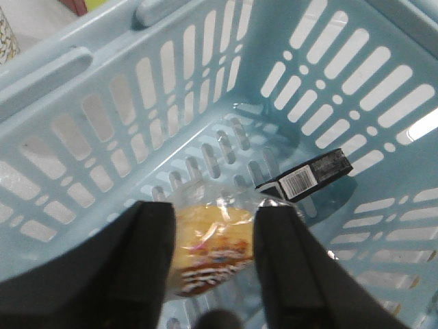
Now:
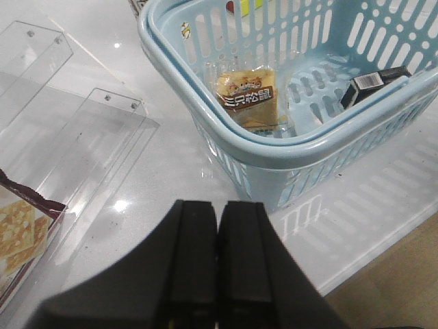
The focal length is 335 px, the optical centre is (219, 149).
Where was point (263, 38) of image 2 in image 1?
[140, 127]
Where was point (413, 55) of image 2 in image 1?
[353, 135]
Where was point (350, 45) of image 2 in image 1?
[265, 95]
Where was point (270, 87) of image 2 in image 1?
hidden
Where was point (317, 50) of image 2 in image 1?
[221, 100]
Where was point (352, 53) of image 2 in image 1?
[267, 104]
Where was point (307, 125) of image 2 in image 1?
hidden
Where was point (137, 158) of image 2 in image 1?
out of view
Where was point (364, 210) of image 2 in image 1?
out of view
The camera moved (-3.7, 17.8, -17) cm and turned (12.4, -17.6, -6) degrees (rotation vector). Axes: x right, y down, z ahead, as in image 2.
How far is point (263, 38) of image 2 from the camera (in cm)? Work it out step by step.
Match in image 1: (140, 127)
Lens distortion: small
Without the rotation = (140, 127) rotated by (-12.4, 17.6, 6) degrees = (243, 197)
Disparity in y = 197 - 38 = 159 px
Pixels from centre = 197 - 149 = 48 px
Depth = (focal length * move down - pixels from centre * move ahead) / disparity = (335 * 17.8 - 48 * (-17)) / 159 = (5963 - (-816)) / 159 = 6779 / 159 = 42.6 cm
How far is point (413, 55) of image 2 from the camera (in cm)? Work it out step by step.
Match in image 1: (353, 135)
Lens distortion: small
Without the rotation = (353, 135) rotated by (-12.4, 17.6, 6) degrees = (496, 237)
Disparity in y = 237 - 55 = 182 px
Pixels from centre = 237 - 149 = 88 px
Depth = (focal length * move down - pixels from centre * move ahead) / disparity = (335 * 17.8 - 88 * (-17)) / 182 = (5963 - (-1496)) / 182 = 7459 / 182 = 41.0 cm
